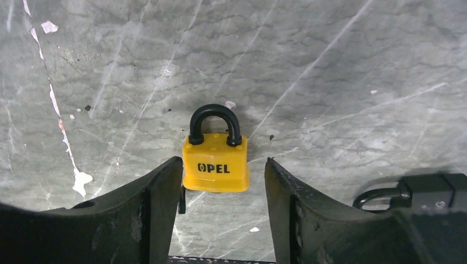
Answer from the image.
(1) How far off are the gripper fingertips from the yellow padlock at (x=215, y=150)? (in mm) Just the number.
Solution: 14
